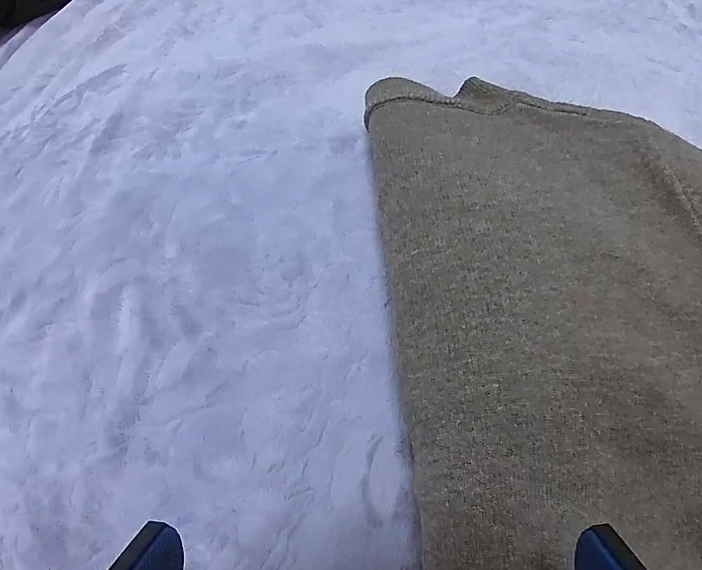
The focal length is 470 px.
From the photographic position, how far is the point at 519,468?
0.14m

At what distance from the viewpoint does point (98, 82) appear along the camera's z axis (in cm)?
34.7

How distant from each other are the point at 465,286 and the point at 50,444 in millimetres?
223

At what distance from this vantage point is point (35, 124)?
34.0cm

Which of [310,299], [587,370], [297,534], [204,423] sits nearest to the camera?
[587,370]

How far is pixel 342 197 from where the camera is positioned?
25.9 cm

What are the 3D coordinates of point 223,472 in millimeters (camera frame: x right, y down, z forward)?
(-58, 82, 193)

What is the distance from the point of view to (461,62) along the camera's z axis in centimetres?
30.7

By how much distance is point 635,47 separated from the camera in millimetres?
308

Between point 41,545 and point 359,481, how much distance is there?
0.18 metres

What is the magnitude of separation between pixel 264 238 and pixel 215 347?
6.5 centimetres

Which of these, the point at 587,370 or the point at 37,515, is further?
the point at 37,515

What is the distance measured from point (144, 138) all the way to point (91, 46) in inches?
7.96

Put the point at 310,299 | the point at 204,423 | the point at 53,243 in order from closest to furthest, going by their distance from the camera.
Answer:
the point at 204,423 → the point at 310,299 → the point at 53,243

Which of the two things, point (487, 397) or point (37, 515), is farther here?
point (37, 515)

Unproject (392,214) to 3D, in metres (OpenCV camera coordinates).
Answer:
(0.019, -0.033, 0.216)

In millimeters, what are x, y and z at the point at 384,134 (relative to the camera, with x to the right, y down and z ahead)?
(17, -83, 247)

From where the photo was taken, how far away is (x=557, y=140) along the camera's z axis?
0.763 feet

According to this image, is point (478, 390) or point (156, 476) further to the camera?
point (156, 476)

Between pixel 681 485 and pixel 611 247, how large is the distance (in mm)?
104

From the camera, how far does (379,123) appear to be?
25.3cm

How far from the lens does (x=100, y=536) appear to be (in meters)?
0.18

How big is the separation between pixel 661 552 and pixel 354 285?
0.18 metres
